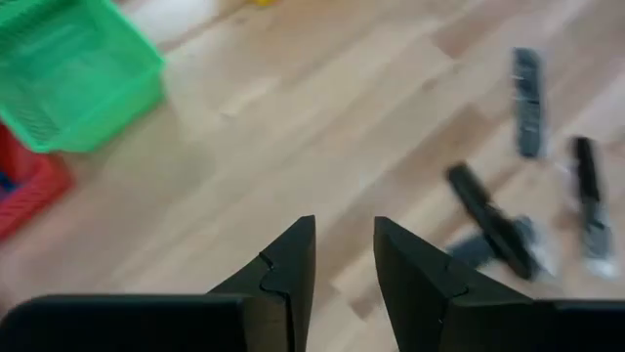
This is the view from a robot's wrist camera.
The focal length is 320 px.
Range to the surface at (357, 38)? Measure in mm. ~335 millimeters
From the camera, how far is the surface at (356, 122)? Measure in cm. ~31.5 centimeters
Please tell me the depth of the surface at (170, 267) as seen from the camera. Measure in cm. ~26.8 centimeters
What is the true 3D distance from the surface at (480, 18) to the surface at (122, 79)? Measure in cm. ~38.7 centimeters
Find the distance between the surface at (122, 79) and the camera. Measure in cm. ~29.3 centimeters
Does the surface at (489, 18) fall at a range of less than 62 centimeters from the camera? Yes
